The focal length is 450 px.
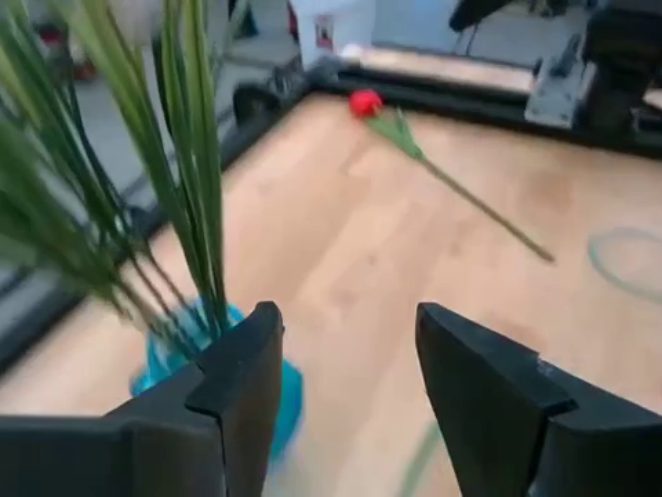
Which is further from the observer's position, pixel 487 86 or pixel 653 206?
pixel 487 86

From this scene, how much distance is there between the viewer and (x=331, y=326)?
352 millimetres

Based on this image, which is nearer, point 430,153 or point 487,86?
point 430,153

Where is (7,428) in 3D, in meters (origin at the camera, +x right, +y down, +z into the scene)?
(-0.025, 0.014, 0.033)

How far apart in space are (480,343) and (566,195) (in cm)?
43.9

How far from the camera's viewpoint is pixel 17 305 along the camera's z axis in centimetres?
35.5

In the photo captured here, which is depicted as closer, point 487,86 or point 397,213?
point 397,213

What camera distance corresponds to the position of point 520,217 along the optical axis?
437mm

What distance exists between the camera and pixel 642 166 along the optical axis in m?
0.497

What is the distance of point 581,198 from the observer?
0.456 metres

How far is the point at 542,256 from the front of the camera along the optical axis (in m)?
0.400

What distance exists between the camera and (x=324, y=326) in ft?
1.155

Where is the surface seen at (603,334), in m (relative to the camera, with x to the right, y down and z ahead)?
(0.203, 0.064, 0.341)

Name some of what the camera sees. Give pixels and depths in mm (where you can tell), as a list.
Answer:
- red tulip (367, 102): 580 mm
- blue vase (162, 366)

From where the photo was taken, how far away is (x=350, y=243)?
1.372 feet

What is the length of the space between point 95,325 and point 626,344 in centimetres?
41.1

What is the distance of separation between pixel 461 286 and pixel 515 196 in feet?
0.464

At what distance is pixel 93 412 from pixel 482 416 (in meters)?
0.311
